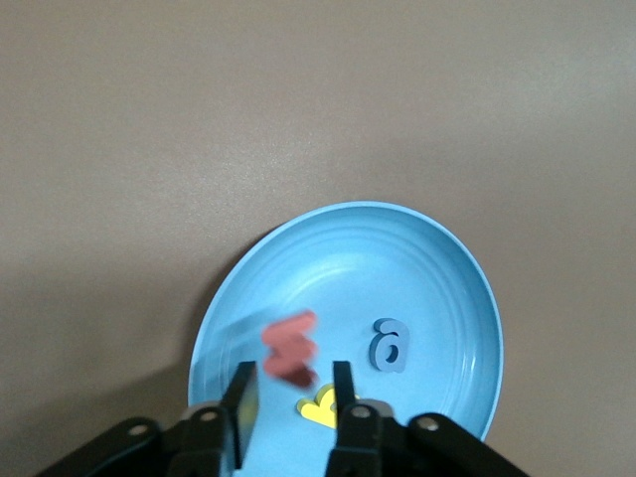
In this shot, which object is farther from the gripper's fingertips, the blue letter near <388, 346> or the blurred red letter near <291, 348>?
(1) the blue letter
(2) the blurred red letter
(1) the blue letter
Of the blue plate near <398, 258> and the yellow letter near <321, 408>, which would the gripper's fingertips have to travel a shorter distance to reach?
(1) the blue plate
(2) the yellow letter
(2) the yellow letter
